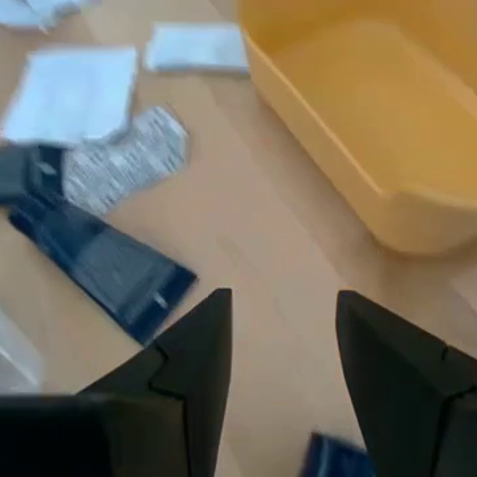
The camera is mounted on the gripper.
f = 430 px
sideways offset the black-and-white sachet located at (125,157) vs gripper
[centimeters] Round it.

left: 9

How far must you still advance to be level with the black-and-white sachet located at (125,157)? [centimeters] Round it. Digits only.

18

